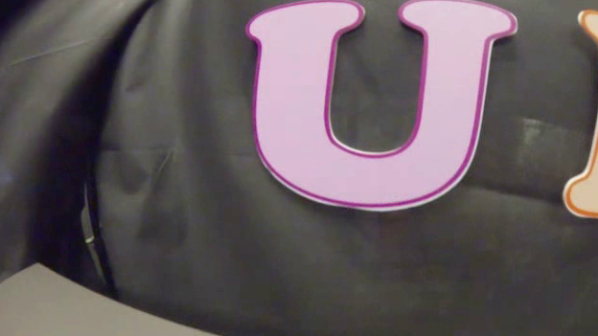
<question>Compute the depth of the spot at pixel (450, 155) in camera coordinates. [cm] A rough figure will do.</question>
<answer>around 30 cm</answer>
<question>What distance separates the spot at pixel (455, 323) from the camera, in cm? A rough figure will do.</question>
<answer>around 33 cm</answer>
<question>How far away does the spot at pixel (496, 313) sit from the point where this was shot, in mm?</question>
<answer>around 303 mm</answer>
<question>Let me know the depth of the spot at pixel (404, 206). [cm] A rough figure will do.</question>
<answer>around 34 cm</answer>
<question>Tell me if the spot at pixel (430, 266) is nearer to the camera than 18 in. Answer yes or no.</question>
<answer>yes</answer>
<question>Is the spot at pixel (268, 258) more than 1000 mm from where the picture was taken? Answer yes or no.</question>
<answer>no</answer>
